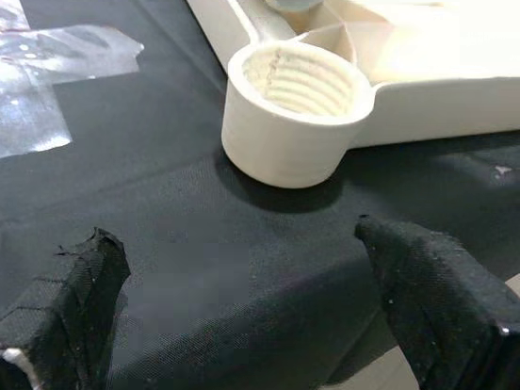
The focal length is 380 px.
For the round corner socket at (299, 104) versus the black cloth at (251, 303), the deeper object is the round corner socket.
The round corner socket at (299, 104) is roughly 6 centimetres across.
